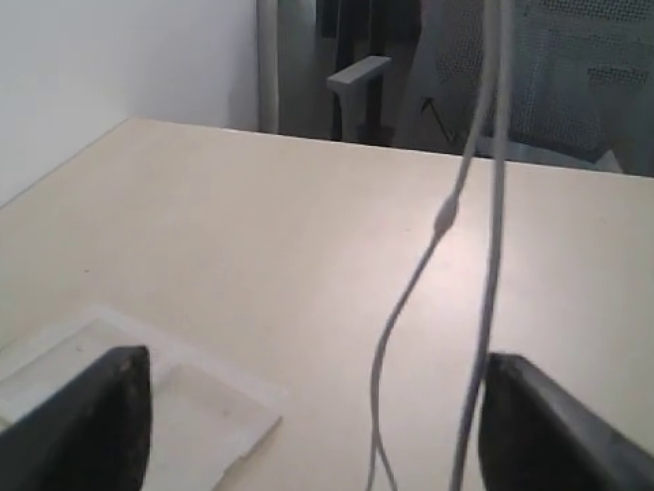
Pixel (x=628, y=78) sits 117.2 cm from the camera.
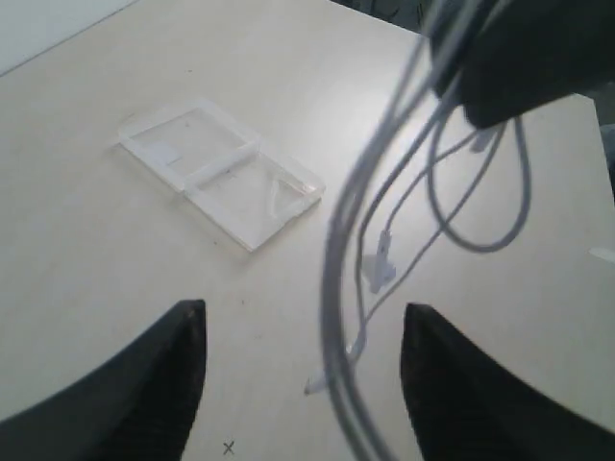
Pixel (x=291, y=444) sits 31.1 cm from the camera.
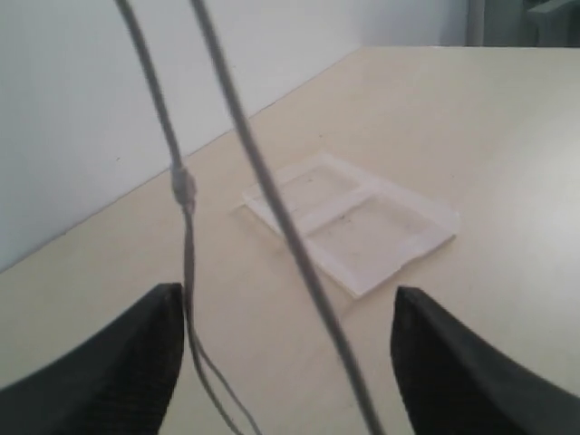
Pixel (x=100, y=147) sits 48.6 cm from the camera.
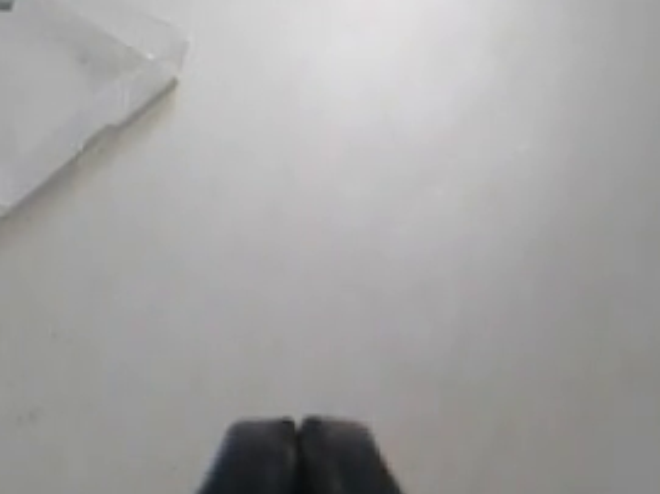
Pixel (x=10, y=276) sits 38.8 cm from the camera.
